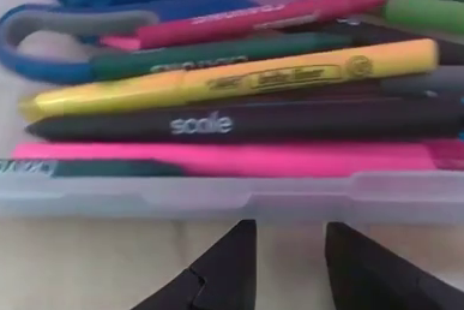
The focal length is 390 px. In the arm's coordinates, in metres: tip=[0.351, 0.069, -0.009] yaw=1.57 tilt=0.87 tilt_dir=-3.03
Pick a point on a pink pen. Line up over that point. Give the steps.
Pink pen: pixel (245, 156)
Spot straight below the gripper: (294, 243)
Error right in the picture ≈ -0.012 m
Error up in the picture ≈ 0.018 m
Picture right, in the arm's axes = (cos(yaw), sin(yaw)) = (cos(1.57), sin(1.57)) = (0.001, 1.000)
Picture up, in the arm's axes = (-sin(yaw), cos(yaw)) = (-1.000, 0.001)
Move = error right · picture right + error up · picture up = -0.012 · (0.001, 1.000) + 0.018 · (-1.000, 0.001) = (-0.018, -0.012) m
Goal = tip + move = (0.351, 0.069) + (-0.018, -0.012) = (0.333, 0.057) m
Distance to move = √((-0.018)² + (-0.012)²) = 0.022 m
Lined up before the move (within 0.02 m)? 0.022 ≥ 0.02, so no
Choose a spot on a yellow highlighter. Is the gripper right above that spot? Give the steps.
Yellow highlighter: pixel (230, 79)
Spot straight below the gripper: (294, 243)
Error right in the picture ≈ -0.015 m
Error up in the picture ≈ 0.038 m
Picture right, in the arm's axes = (cos(yaw), sin(yaw)) = (cos(1.57), sin(1.57)) = (0.001, 1.000)
Picture up, in the arm's axes = (-sin(yaw), cos(yaw)) = (-1.000, 0.001)
Move = error right · picture right + error up · picture up = -0.015 · (0.001, 1.000) + 0.038 · (-1.000, 0.001) = (-0.038, -0.015) m
Goal = tip + move = (0.351, 0.069) + (-0.038, -0.015) = (0.313, 0.054) m
Distance to move = √((-0.038)² + (-0.015)²) = 0.041 m
Lined up (within 0.02 m)? 0.041 ≥ 0.02, so no
